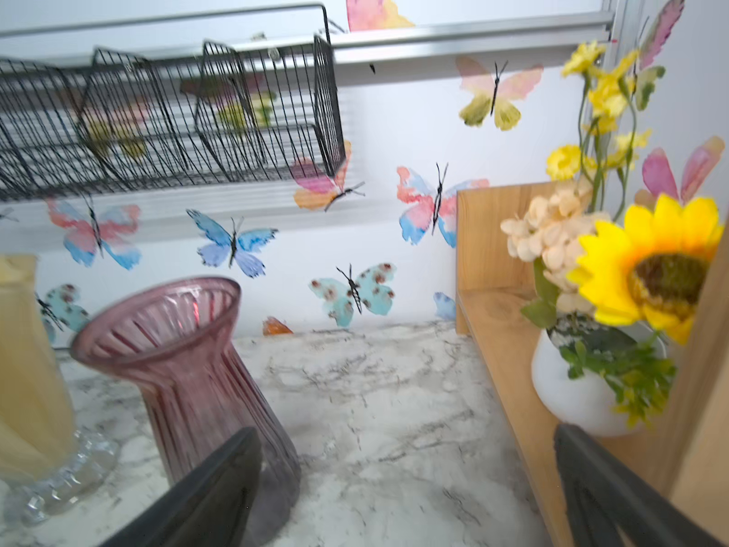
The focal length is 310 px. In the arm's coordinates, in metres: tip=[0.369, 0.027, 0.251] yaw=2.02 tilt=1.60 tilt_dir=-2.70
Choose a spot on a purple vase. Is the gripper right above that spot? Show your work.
Purple vase: at (208, 382)
Going straight down, the gripper lands: below the picture
Gap right in the picture ≈ -0.140 m
Gap up in the picture ≈ 0.096 m
Picture right, in the arm's axes = (cos(yaw), sin(yaw)) = (cos(2.02), sin(2.02)) = (-0.434, 0.901)
Picture up, in the arm's axes = (-sin(yaw), cos(yaw)) = (-0.901, -0.434)
Move = gap right × picture right + gap up × picture up = -0.140 × (-0.434, 0.901) + 0.096 × (-0.901, -0.434) = (-0.026, -0.168) m
Goal = tip + move = (0.369, 0.027) + (-0.026, -0.168) = (0.343, -0.141) m
Length of the move = √((-0.026)² + (-0.168)²) = 0.170 m
Lined up (within 0.02 m)? 0.170 ≥ 0.02, so no
